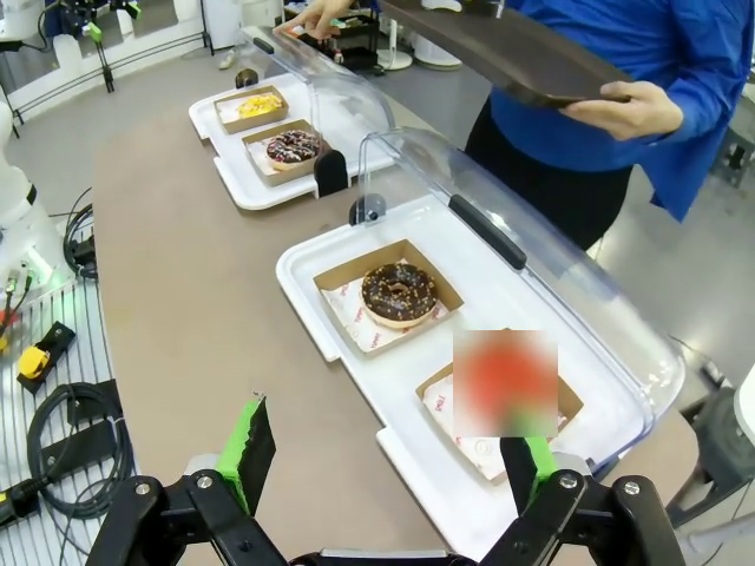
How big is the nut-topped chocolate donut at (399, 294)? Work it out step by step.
True size ~ 9.0 cm
Opposite edges: (362, 295), (437, 295)
Size in pixels = 437 - 362 = 75 px
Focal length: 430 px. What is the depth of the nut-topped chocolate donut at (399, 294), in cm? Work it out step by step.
Distance from the camera = focal length * true size / size in pixels = 430 * 9.0 / 75 = 51.6 cm
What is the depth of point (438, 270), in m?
0.530
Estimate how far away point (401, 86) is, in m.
2.888
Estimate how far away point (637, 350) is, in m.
0.297
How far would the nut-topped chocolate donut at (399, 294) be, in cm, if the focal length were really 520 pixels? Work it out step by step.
Distance from the camera = focal length * true size / size in pixels = 520 * 9.0 / 75 = 62.4 cm
